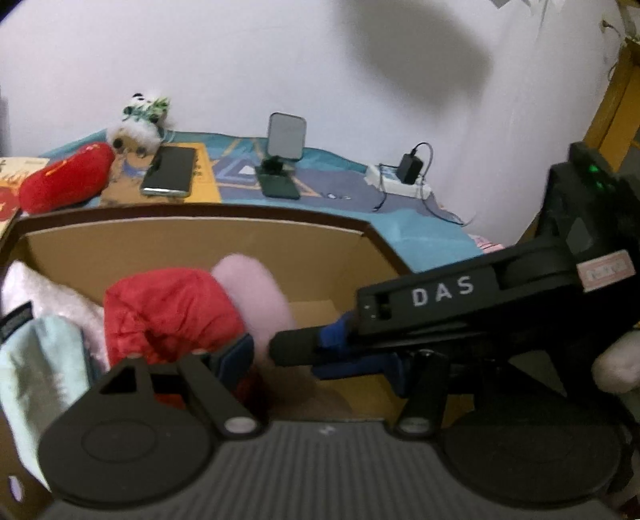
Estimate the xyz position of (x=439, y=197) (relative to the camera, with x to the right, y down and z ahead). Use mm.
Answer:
(349, -214, 882)

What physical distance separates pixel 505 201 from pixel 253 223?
114.1 centimetres

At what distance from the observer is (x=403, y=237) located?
19.96 inches

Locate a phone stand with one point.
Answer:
(282,160)

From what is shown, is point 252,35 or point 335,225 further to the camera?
point 252,35

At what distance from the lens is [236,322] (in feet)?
0.54

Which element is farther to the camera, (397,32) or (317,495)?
(397,32)

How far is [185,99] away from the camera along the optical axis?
433mm

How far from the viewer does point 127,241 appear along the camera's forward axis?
185mm

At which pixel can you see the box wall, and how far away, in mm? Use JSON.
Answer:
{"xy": [192, 244], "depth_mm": 219}

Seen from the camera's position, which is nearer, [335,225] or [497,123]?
[335,225]

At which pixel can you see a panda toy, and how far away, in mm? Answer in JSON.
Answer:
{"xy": [140, 120], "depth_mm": 370}

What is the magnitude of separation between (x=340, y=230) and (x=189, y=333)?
0.557 feet

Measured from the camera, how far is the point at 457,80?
592 mm

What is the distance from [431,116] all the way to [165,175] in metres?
0.62

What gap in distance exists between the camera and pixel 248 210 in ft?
0.77

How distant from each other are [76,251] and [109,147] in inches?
12.63

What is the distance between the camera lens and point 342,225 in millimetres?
277

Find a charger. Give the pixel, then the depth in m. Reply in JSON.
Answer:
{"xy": [404, 176], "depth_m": 0.648}

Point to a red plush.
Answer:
[64,180]

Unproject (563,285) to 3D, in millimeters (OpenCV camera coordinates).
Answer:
(71, 6, 70)

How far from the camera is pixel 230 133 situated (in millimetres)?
523
